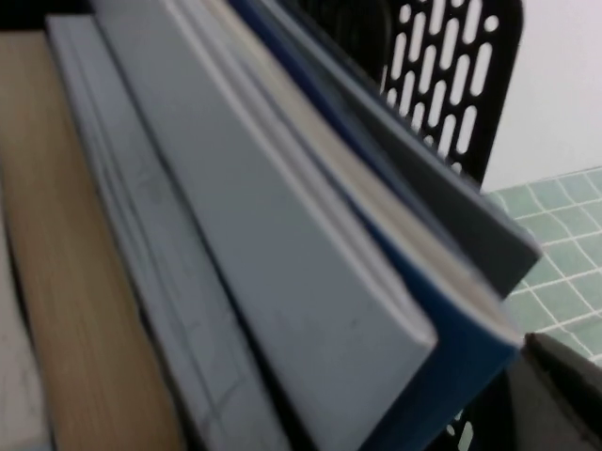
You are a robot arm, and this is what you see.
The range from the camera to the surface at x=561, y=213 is 26.6 inches.
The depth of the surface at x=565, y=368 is 3.8 inches.
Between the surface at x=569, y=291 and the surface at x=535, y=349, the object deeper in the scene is the surface at x=569, y=291.
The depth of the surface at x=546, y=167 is 30.2 inches.
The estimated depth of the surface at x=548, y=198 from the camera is 27.2 inches.
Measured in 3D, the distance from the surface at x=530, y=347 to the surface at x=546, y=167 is 28.6 inches.
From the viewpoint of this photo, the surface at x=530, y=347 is 4.2 inches away.
